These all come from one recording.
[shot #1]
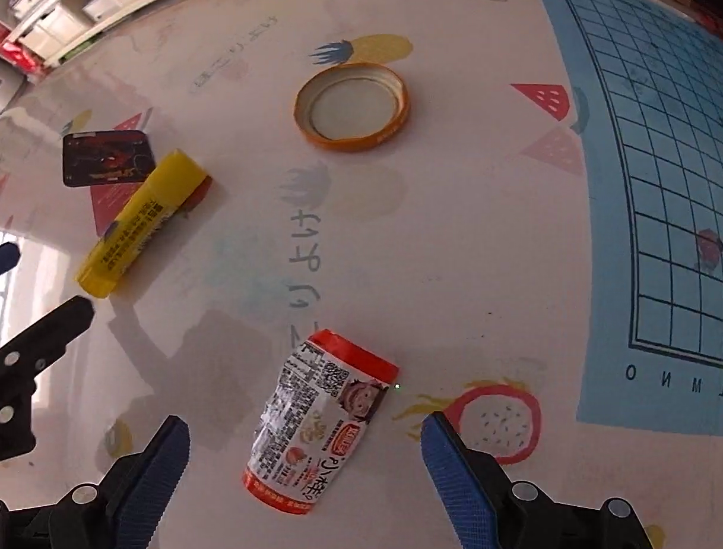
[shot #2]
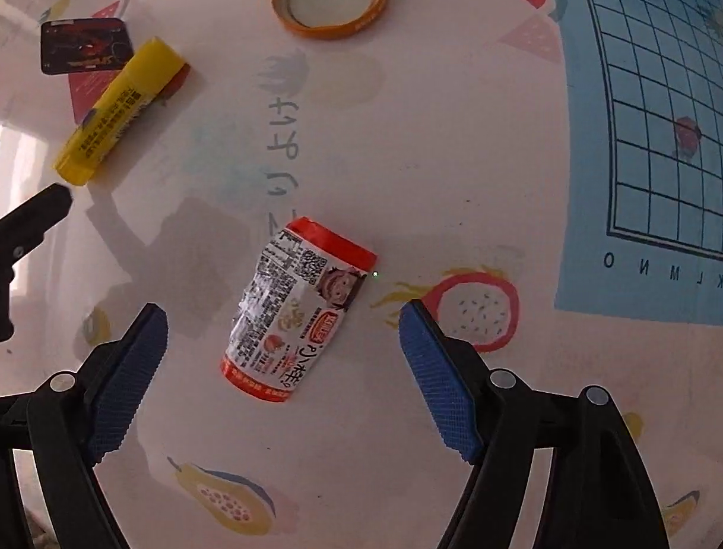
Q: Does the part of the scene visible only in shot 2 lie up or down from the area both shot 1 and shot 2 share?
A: Down.
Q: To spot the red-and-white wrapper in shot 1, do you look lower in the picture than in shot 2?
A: Yes.
